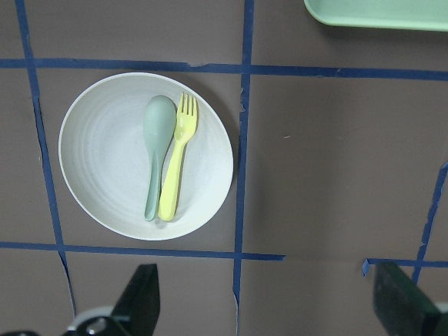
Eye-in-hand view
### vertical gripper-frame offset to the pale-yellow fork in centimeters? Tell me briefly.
Offset is 0.4 cm up.

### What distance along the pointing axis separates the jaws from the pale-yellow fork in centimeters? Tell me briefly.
26.5 cm in the pointing direction.

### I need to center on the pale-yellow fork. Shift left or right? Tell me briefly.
Easy: left.

